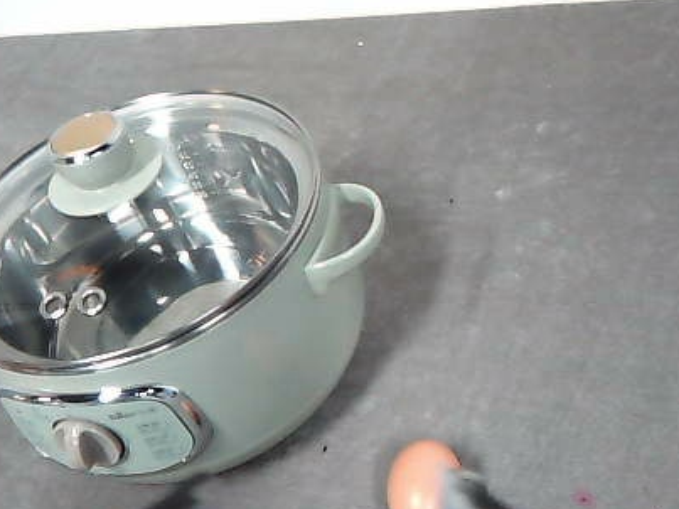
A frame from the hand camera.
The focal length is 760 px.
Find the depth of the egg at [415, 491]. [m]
0.409 meters
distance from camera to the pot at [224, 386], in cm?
41.2 centimeters
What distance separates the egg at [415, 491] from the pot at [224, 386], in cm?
11.7 centimeters
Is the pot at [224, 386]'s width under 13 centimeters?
no
